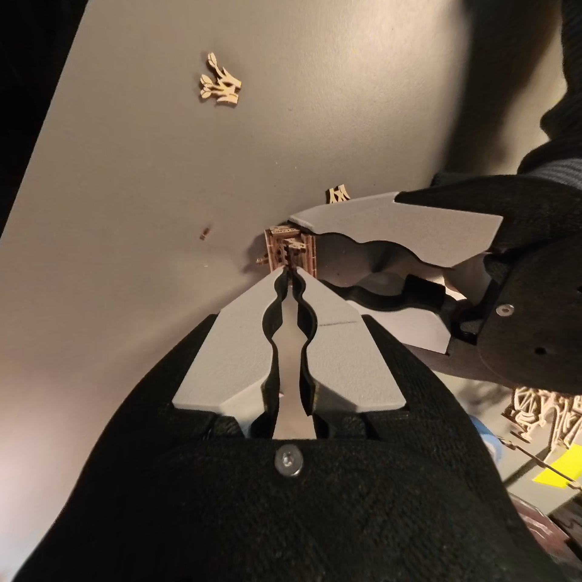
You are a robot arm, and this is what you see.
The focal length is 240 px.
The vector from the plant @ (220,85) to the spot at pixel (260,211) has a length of 6.6 centimetres.
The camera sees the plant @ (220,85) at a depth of 12.8 centimetres.
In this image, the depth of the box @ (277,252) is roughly 14.5 centimetres.
